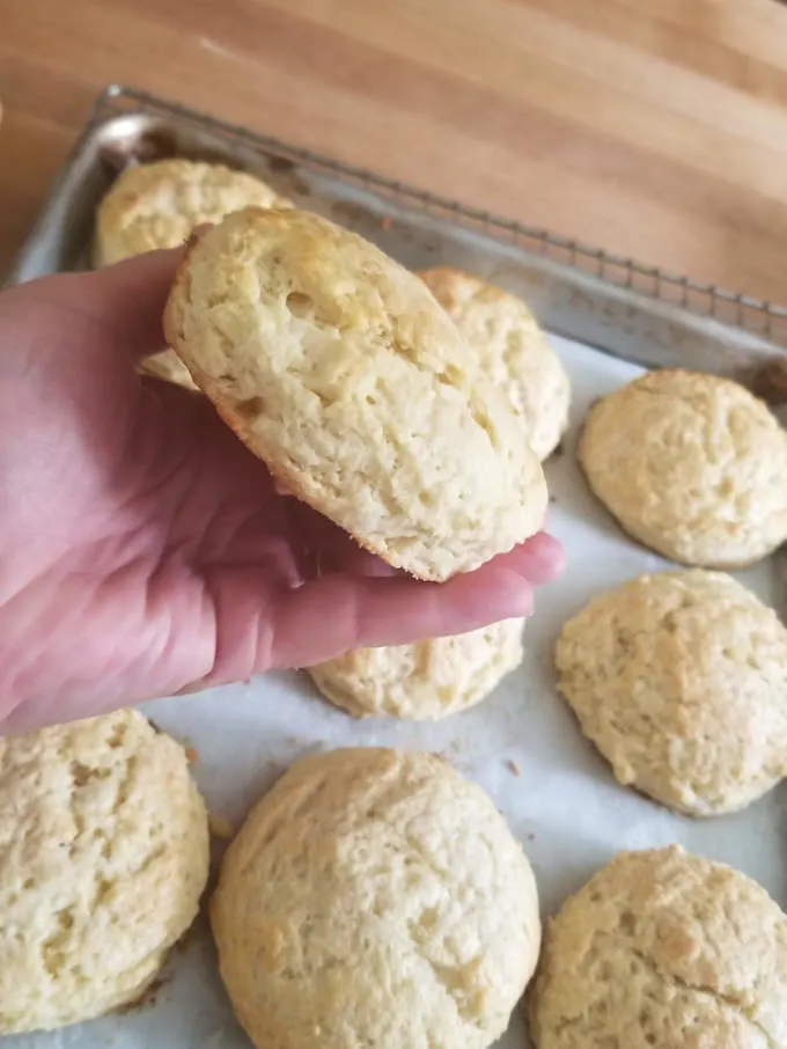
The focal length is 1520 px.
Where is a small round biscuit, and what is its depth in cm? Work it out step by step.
Position in the image: (355, 389)
Edges: (199, 236), (512, 545)
Span in the image = √((512 − 199)² + (545 − 236)²) = 440 px
True span ≈ 7.2 cm
Distance from the camera = focal length × true span / span in the image = 1520 × 7.2 / 440 = 24.9 cm
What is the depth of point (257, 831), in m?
0.328
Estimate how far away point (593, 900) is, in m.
0.341
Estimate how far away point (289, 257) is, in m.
0.247
